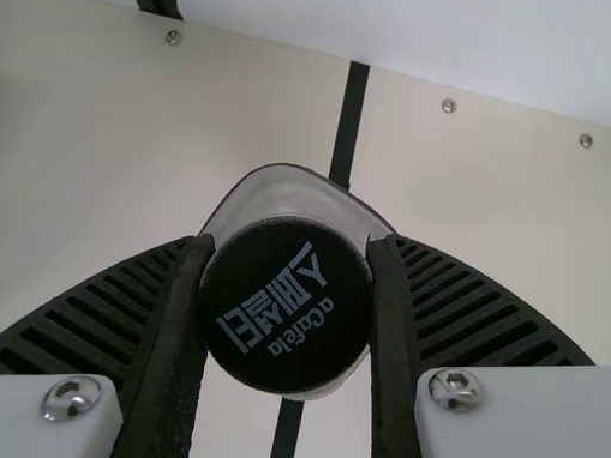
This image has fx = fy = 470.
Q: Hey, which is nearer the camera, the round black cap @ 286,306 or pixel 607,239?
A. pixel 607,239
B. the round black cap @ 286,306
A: B.
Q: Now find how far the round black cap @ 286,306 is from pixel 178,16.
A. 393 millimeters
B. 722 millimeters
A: A.
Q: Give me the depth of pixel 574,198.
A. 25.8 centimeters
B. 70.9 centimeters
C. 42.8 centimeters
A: C.
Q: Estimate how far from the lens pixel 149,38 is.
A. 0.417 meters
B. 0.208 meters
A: A.
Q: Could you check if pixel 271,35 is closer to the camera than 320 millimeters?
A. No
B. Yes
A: A.
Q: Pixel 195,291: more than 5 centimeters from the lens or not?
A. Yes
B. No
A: A.
